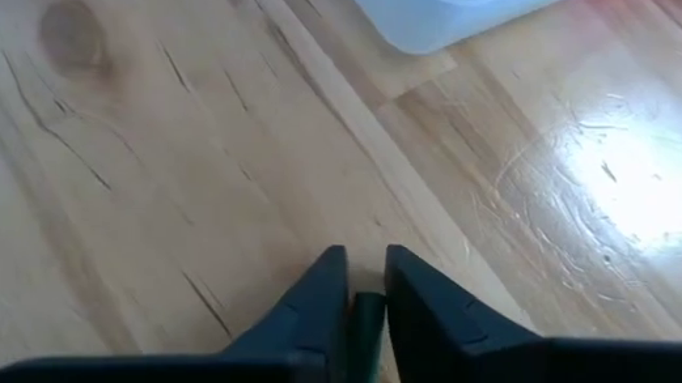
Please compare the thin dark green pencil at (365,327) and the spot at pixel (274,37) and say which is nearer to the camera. the thin dark green pencil at (365,327)
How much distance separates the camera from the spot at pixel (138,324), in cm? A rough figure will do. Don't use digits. nine centimetres
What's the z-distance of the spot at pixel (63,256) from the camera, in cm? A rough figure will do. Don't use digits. nine centimetres
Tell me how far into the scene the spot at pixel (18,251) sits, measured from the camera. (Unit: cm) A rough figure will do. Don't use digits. nine centimetres
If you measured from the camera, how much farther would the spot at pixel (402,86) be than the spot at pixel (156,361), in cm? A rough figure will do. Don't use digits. eleven centimetres
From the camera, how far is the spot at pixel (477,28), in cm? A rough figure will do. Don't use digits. fifteen centimetres
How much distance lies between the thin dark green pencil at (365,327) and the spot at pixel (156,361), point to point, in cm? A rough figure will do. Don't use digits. seven centimetres
